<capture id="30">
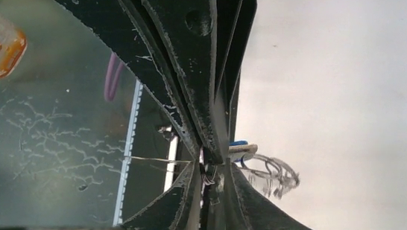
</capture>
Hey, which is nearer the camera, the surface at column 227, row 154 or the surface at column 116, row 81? surface at column 227, row 154
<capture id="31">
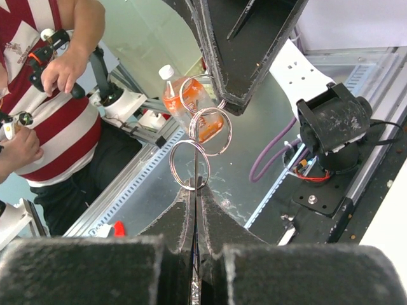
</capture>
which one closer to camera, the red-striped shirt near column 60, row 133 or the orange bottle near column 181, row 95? orange bottle
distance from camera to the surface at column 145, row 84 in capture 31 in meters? 2.063
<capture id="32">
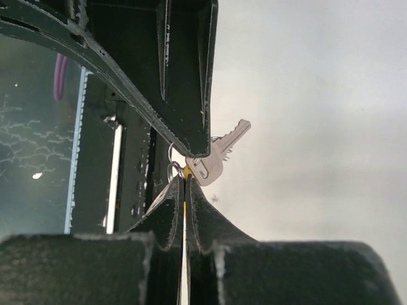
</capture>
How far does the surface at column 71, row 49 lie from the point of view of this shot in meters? 0.124
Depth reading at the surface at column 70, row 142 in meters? 0.439
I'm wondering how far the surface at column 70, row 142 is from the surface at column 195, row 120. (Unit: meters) 0.369
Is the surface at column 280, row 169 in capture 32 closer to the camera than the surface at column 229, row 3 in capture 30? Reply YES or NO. NO
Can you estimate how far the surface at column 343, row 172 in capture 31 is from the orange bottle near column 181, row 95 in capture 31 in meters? 0.339
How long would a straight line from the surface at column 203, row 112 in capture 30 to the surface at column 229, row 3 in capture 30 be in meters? 0.043
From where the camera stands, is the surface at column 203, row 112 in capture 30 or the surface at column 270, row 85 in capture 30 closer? surface at column 203, row 112 in capture 30
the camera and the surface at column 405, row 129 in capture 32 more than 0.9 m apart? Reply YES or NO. NO
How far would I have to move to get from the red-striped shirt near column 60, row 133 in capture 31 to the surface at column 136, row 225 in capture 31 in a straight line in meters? 0.460
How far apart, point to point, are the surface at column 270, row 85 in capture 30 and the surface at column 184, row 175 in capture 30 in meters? 0.390
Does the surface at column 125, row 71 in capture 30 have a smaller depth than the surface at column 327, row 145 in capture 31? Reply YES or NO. NO
